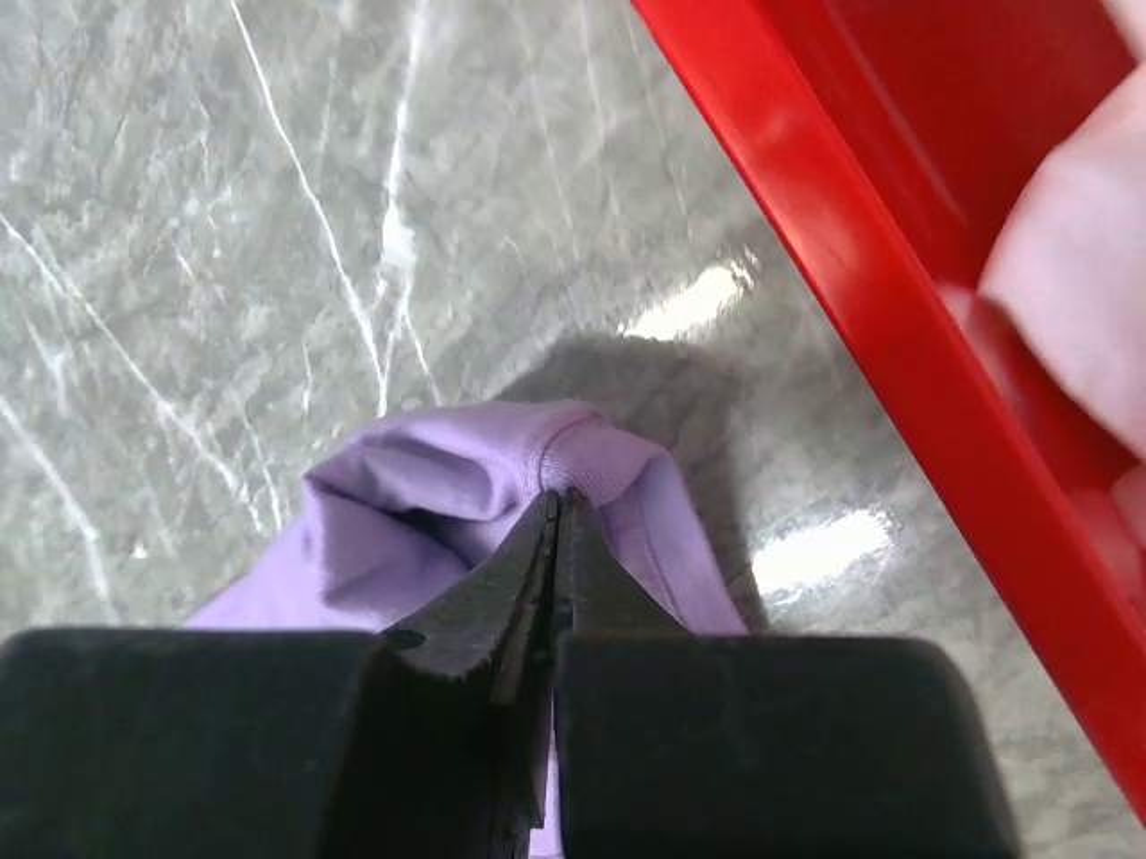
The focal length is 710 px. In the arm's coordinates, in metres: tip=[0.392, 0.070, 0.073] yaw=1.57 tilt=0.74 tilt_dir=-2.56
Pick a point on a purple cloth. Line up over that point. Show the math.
Purple cloth: at (416, 501)
Where the gripper would land: (606, 480)
Offset right in the image ≈ -0.049 m
Offset up in the image ≈ -0.011 m
Image right, in the arm's axes = (cos(yaw), sin(yaw)) = (cos(1.57), sin(1.57)) = (0.001, 1.000)
Image up, in the arm's axes = (-sin(yaw), cos(yaw)) = (-1.000, 0.001)
Move = offset right × image right + offset up × image up = -0.049 × (0.001, 1.000) + (-0.011) × (-1.000, 0.001) = (0.011, -0.049) m
Goal = tip + move = (0.392, 0.070) + (0.011, -0.049) = (0.403, 0.021) m
Distance to move = √(0.011² + (-0.049)²) = 0.050 m
Lined up before the move (within 0.02 m)? 0.050 ≥ 0.02, so no
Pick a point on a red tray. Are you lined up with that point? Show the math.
Red tray: at (885, 126)
Where the gripper would land: (606, 480)
Offset right in the image ≈ 0.052 m
Offset up in the image ≈ 0.078 m
Image right, in the arm's axes = (cos(yaw), sin(yaw)) = (cos(1.57), sin(1.57)) = (0.001, 1.000)
Image up, in the arm's axes = (-sin(yaw), cos(yaw)) = (-1.000, 0.001)
Move = offset right × image right + offset up × image up = 0.052 × (0.001, 1.000) + 0.078 × (-1.000, 0.001) = (-0.078, 0.052) m
Goal = tip + move = (0.392, 0.070) + (-0.078, 0.052) = (0.314, 0.122) m
Distance to move = √((-0.078)² + 0.052²) = 0.094 m
Lined up (within 0.02 m)? 0.094 ≥ 0.02, so no
